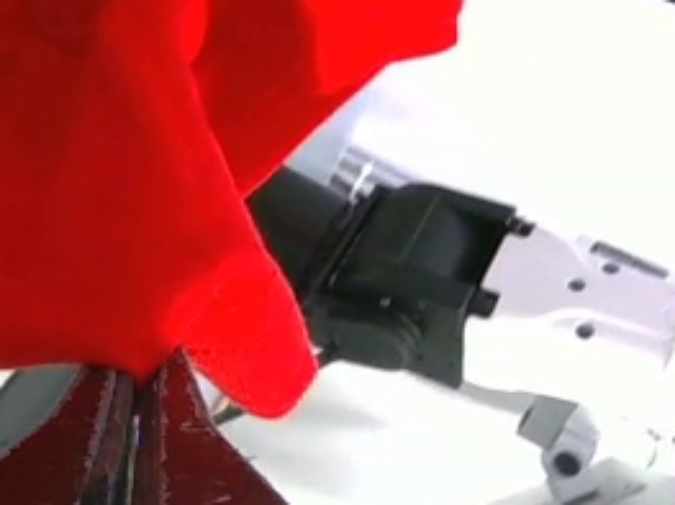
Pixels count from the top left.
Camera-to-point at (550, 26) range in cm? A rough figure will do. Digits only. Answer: 72
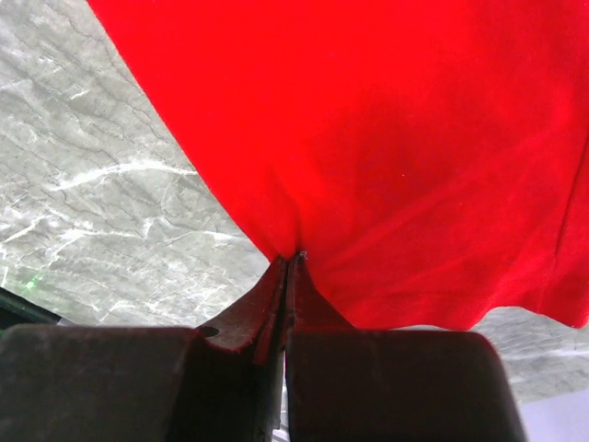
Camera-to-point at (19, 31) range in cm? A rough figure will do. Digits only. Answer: 10
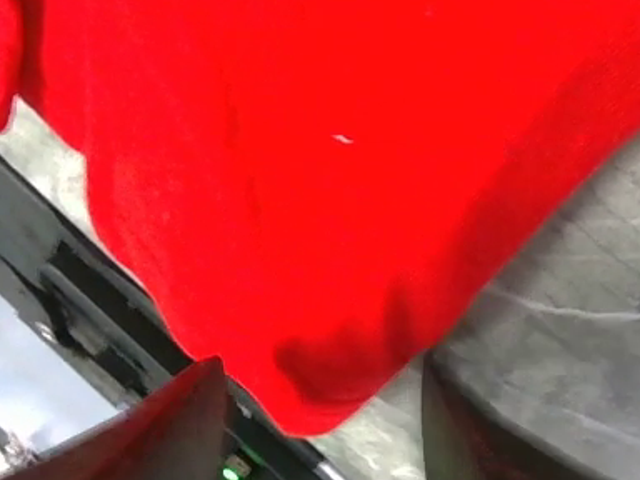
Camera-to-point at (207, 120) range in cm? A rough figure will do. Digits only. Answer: 12
